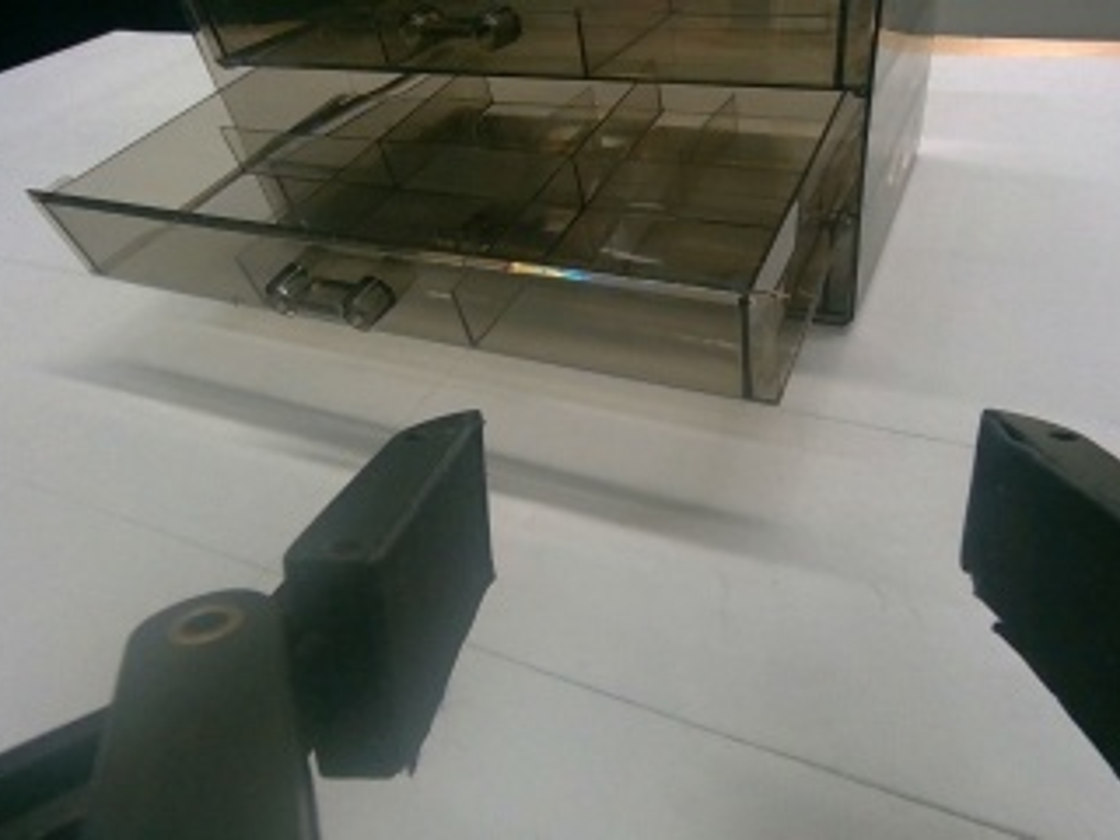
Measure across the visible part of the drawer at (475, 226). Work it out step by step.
Actual span ≈ 24.0 cm
Edges: (36, 201), (853, 249)
Apparent span = √((853 - 36)² + (249 - 201)²) = 818 px
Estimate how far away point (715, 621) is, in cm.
16.5
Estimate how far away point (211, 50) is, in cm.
26.4
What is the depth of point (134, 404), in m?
0.242
